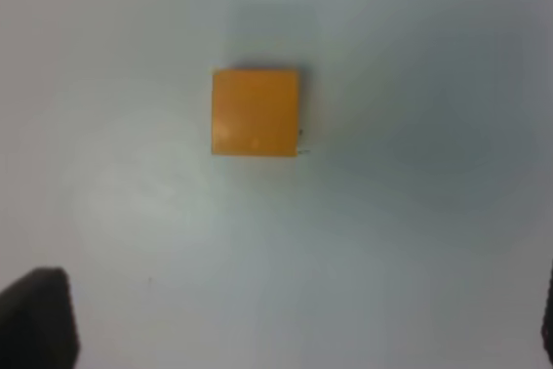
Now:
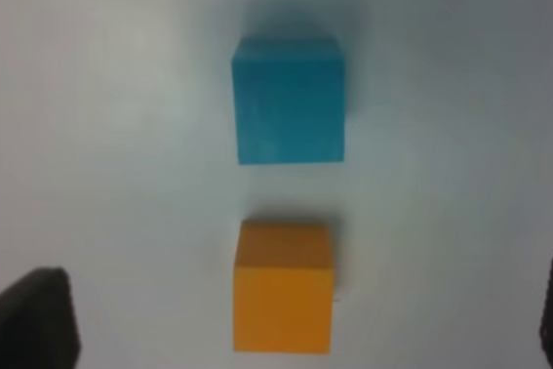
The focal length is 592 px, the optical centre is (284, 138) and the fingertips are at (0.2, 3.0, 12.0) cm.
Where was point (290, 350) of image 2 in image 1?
[260, 153]
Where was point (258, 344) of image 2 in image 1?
[233, 146]
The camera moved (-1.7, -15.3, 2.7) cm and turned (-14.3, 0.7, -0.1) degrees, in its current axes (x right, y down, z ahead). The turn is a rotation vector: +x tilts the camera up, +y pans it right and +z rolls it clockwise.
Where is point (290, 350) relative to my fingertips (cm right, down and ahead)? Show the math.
In image 1: (260, 153)
Lens distortion: small
With the camera's turn undone = (260, 153) rotated by (14.3, -0.7, 0.1) degrees = (252, 3)
Parallax in y = 3 - 350 = -347 px
Pixels from centre = 3 - 138 = -135 px
Depth = (focal length · move down - pixels from centre · move ahead) / parallax = (592 · (-15.3) - (-135) · 2.7) / (-347) = (-9057.6 - (-364.5)) / (-347) = -8693.1 / (-347) = 25.1 cm
Right of the camera = (x - centre x) · depth / focal length = (290 - 284) · 25.1 / 592 = 0.3 cm
Down from the camera = (y - centre y) · depth / focal length = (350 - 138) · 25.1 / 592 = 9.0 cm
Offset = (right, down, depth) - fingertips = (0.3, 9.0, 25.1) - (0.2, 3.0, 12.0) = (0.1, 6.0, 13.1) cm
Between the fingers? no
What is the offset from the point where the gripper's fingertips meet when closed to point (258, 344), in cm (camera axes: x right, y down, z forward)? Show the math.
In image 1: (233, 146)
Lens distortion: small
With the camera's turn undone = (233, 146) rotated by (14.3, -0.7, 0.1) degrees = (224, -5)
Parallax in y = -5 - 344 = -349 px
Pixels from centre = -5 - 138 = -143 px
Depth = (focal length · move down - pixels from centre · move ahead) / parallax = (592 · (-15.3) - (-143) · 2.7) / (-349) = (-9057.6 - (-386.1)) / (-349) = -8671.5 / (-349) = 24.8 cm
Right of the camera ≈ -1.0 cm
Down from the camera ≈ 8.5 cm
Offset = (right, down, depth) - fingertips = (-1.0, 8.5, 24.8) - (0.2, 3.0, 12.0) = (-1.2, 5.5, 12.8) cm
Between the fingers? no
